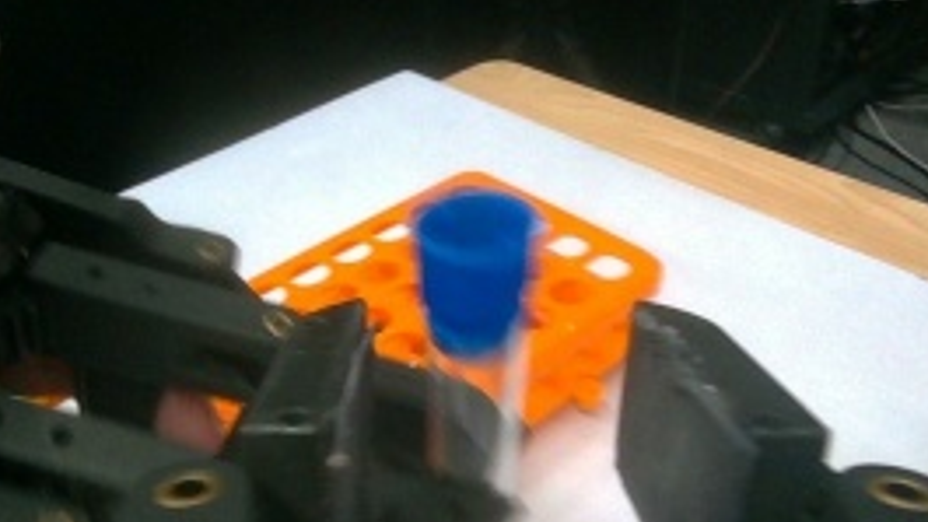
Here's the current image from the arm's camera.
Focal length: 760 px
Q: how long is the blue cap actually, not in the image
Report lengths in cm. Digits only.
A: 2.1
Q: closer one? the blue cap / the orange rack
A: blue cap
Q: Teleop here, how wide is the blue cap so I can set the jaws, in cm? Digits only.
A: 1.3
